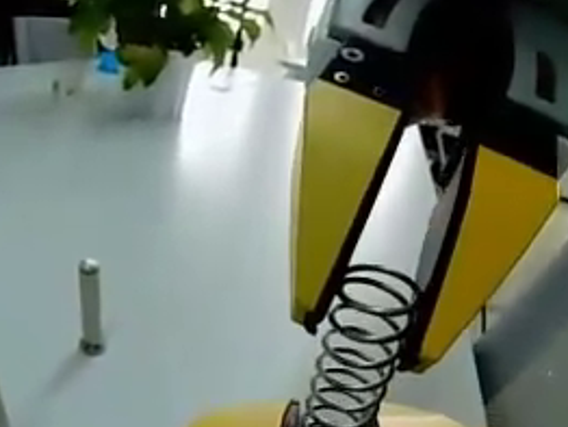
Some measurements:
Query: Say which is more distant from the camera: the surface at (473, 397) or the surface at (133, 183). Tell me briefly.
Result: I'd go with the surface at (133, 183).
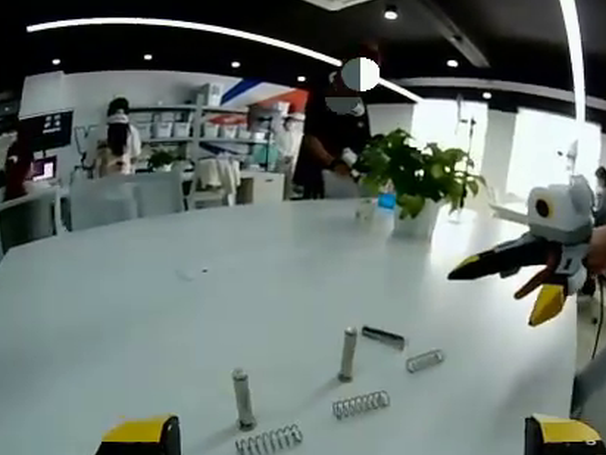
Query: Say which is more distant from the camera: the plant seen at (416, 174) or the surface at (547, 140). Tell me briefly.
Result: I'd go with the surface at (547, 140).
